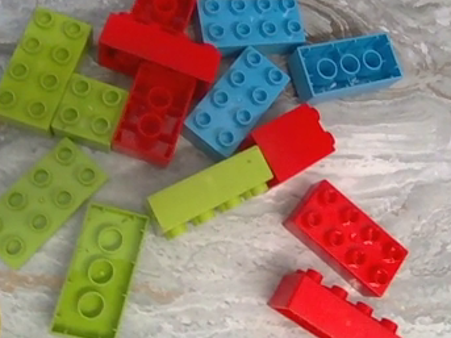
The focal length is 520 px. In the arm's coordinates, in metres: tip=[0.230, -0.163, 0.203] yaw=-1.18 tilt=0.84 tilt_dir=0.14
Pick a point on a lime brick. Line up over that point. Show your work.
Lime brick: pixel (46, 196)
Where the gripper would land: (153, 304)
Error right in the picture: about -0.057 m
Error up in the picture: about 0.051 m
Picture right, in the arm's axes = (cos(yaw), sin(yaw)) = (cos(-1.18), sin(-1.18)) = (0.381, -0.925)
Picture up, in the arm's axes = (-sin(yaw), cos(yaw)) = (0.925, 0.381)
Move = error right * picture right + error up * picture up = -0.057 * (0.381, -0.925) + 0.051 * (0.925, 0.381) = (0.025, 0.072) m
New position = tip + move = (0.230, -0.163) + (0.025, 0.072) = (0.255, -0.091) m
Distance to move = sqrt(0.025^2 + 0.072^2) = 0.076 m
Lined up before the move (within 0.02 m)? 0.076 >= 0.02, so no
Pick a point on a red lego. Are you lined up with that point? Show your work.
Red lego: pixel (318, 308)
Where the gripper would land: (153, 304)
Error right in the picture: about 0.079 m
Error up in the picture: about -0.001 m
Picture right, in the arm's axes = (cos(yaw), sin(yaw)) = (cos(-1.18), sin(-1.18)) = (0.381, -0.925)
Picture up, in the arm's axes = (-sin(yaw), cos(yaw)) = (0.925, 0.381)
Move = error right * picture right + error up * picture up = 0.079 * (0.381, -0.925) + (-0.001) * (0.925, 0.381) = (0.029, -0.073) m
New position = tip + move = (0.230, -0.163) + (0.029, -0.073) = (0.259, -0.236) m
Distance to move = sqrt(0.029^2 + (-0.073)^2) = 0.079 m
Lined up (within 0.02 m)? 0.079 >= 0.02, so no
